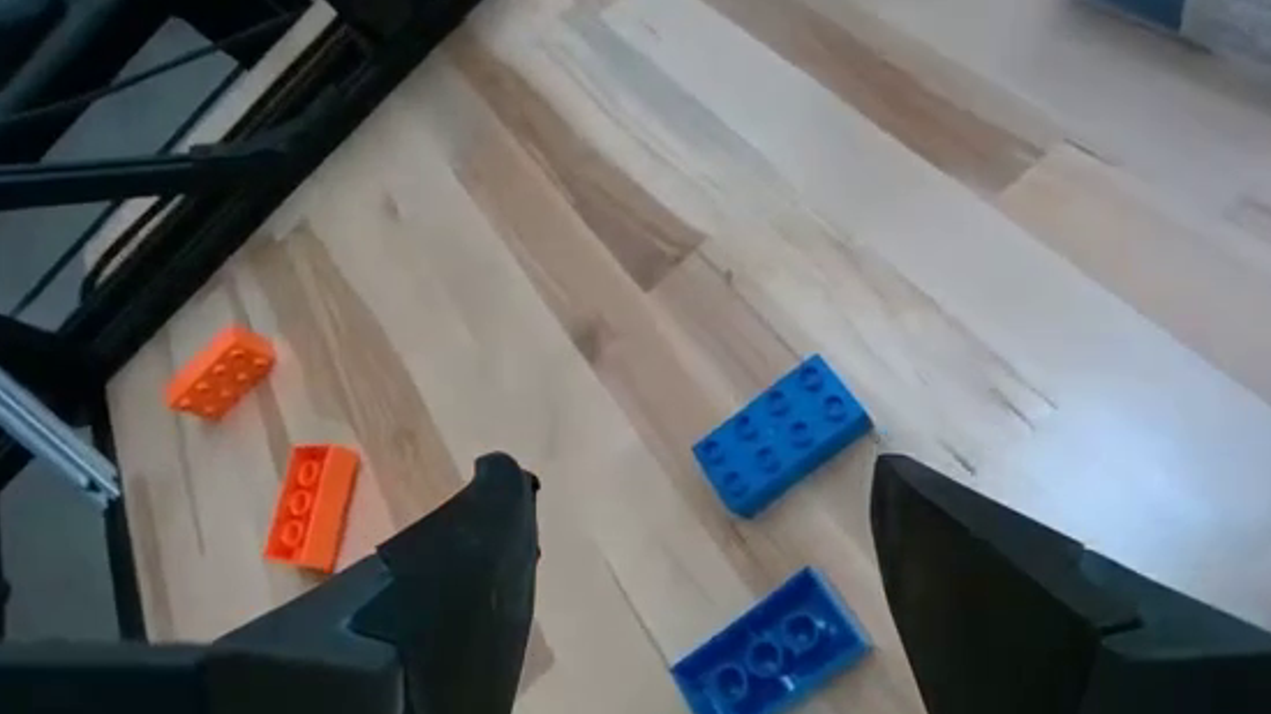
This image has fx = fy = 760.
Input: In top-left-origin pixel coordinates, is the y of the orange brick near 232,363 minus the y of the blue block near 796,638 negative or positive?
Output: negative
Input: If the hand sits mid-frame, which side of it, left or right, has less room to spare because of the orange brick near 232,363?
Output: left
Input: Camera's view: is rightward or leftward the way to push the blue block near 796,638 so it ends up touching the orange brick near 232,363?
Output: leftward
